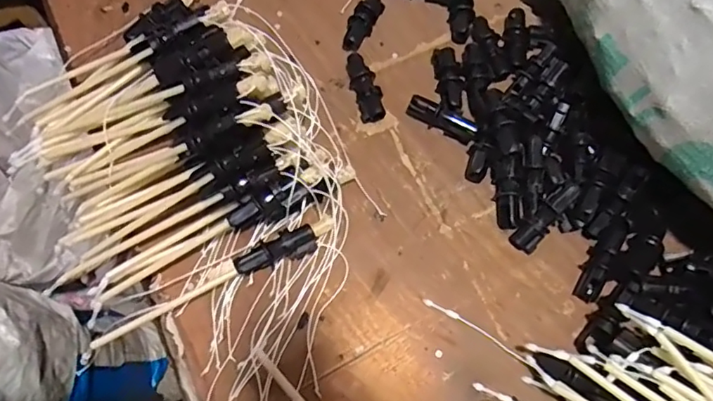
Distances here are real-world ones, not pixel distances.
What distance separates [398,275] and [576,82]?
0.244 m

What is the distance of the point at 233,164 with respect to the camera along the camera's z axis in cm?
41.2

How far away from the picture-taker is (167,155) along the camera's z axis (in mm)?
433

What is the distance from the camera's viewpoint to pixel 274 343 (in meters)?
0.412

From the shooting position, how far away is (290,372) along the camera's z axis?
1.326ft

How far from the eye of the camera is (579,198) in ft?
1.467

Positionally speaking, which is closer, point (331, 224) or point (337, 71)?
point (331, 224)

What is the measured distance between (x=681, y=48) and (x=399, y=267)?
260 millimetres

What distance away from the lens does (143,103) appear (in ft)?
1.459

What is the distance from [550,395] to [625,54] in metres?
0.266

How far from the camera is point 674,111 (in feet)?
1.263

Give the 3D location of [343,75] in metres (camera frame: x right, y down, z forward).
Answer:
(-0.013, -0.121, 0.521)

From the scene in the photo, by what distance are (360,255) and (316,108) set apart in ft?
0.480

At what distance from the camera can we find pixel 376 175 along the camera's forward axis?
481mm

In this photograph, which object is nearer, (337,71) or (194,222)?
(194,222)

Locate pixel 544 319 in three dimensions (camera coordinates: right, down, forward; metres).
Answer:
(0.153, 0.096, 0.435)

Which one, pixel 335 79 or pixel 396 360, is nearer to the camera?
pixel 396 360

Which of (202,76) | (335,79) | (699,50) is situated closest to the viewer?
(699,50)

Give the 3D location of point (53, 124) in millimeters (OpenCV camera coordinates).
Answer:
(-259, -65, 457)

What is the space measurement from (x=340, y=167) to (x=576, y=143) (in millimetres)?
207

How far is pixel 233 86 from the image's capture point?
411 millimetres

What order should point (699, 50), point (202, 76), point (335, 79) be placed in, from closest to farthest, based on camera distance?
1. point (699, 50)
2. point (202, 76)
3. point (335, 79)

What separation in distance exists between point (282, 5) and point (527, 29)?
9.78 inches
